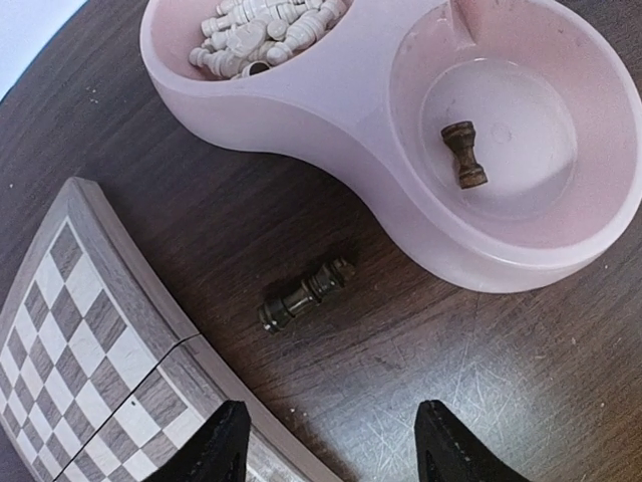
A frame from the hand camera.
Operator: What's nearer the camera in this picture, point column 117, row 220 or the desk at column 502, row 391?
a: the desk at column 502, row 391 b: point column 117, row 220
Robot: a
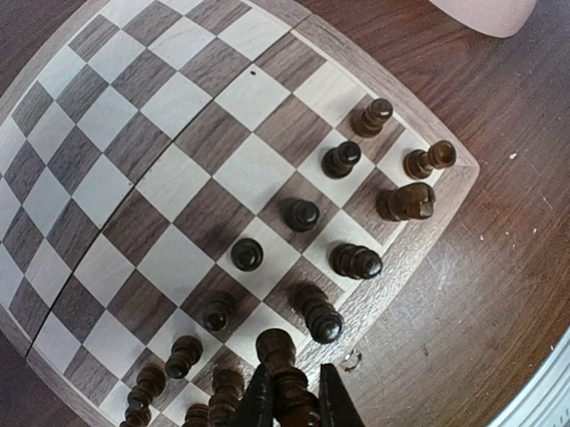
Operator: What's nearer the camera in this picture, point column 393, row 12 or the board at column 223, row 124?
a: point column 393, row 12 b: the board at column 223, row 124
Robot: b
